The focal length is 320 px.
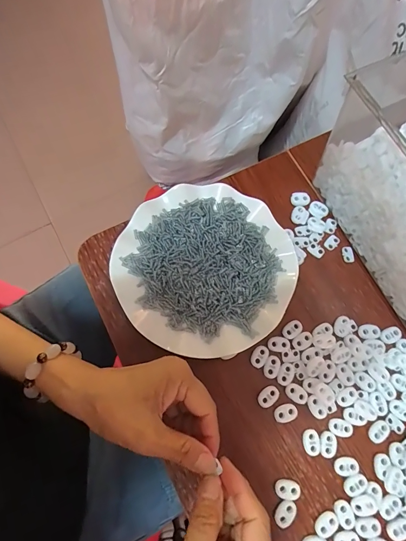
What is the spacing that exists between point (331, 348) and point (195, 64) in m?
0.52

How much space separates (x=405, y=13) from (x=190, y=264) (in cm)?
56.3

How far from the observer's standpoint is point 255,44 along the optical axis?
59.3 cm

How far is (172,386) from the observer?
0.25 metres

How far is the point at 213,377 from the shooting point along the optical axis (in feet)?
1.06

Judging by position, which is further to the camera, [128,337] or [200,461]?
[128,337]

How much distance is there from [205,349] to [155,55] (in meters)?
0.47

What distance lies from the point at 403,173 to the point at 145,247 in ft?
0.96

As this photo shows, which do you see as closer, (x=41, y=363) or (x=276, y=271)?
(x=41, y=363)

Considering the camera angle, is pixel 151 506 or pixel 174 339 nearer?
pixel 174 339

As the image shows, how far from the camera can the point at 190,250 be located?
346 mm

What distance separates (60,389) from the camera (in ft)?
0.81

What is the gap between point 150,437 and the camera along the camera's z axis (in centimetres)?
23.0

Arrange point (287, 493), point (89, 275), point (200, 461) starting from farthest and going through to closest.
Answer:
point (89, 275) → point (287, 493) → point (200, 461)

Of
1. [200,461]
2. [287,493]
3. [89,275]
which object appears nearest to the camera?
[200,461]

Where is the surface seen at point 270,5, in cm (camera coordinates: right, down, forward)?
(11.6, -45.8, 54.9)

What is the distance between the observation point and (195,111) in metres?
0.62

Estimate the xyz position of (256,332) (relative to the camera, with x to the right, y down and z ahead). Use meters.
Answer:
(0.053, 0.062, 0.315)

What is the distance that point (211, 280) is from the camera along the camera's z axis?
333 mm

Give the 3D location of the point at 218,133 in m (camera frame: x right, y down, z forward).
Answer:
(0.034, -0.296, 0.688)

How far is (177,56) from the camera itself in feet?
1.76

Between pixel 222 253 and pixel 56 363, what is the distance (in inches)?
7.39

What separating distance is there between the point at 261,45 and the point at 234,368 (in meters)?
0.59
